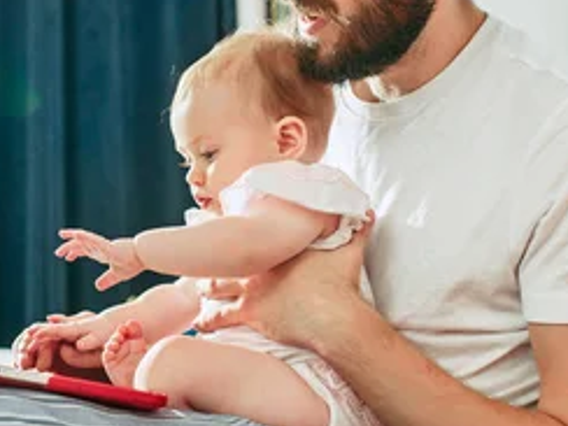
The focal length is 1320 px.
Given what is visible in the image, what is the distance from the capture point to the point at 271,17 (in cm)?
308

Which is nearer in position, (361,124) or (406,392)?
(406,392)

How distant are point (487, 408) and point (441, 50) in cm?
40

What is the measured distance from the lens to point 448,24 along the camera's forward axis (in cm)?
134

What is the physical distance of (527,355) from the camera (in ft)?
3.95

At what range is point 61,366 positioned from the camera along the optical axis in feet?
4.53

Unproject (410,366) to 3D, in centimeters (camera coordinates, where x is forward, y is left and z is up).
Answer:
(112, -11, -13)

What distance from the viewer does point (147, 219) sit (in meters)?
3.21

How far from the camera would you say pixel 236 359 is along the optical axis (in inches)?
46.3

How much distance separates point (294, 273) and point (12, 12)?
6.91 ft

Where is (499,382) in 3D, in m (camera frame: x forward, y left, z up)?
(1.20, -0.19, -0.15)

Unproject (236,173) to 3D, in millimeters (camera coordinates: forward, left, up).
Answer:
(1337, 48, 40)

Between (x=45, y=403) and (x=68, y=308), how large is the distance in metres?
2.14

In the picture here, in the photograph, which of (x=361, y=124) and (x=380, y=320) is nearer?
(x=380, y=320)

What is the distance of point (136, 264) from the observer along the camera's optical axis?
1.23 m

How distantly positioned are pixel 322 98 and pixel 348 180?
0.57ft

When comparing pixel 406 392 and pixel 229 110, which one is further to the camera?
pixel 229 110

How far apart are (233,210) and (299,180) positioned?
0.08m

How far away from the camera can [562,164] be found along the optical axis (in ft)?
3.80

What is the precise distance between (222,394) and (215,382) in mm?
12

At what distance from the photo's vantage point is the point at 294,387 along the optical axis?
1171mm
